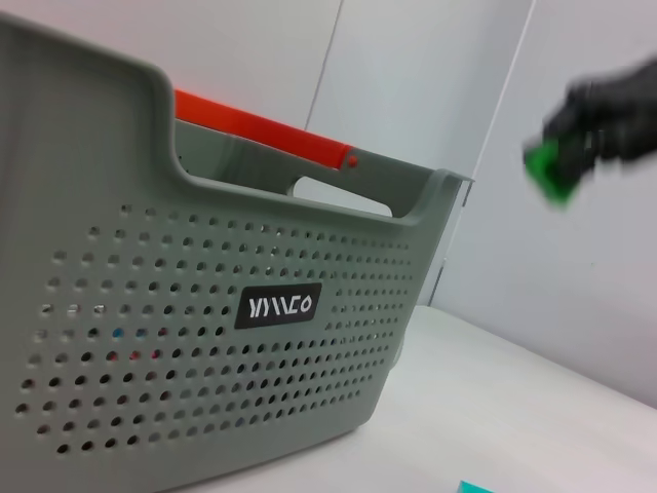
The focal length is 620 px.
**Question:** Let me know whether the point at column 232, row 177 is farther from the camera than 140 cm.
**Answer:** No

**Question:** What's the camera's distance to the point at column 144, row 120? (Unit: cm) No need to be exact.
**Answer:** 23 cm

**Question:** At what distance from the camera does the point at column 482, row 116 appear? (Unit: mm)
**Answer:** 899 mm

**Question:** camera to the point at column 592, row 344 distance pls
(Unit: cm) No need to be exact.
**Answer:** 84 cm

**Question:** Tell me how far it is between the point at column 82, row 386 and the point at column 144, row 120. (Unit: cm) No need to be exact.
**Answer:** 11 cm

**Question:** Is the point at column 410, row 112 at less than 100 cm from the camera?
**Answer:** Yes

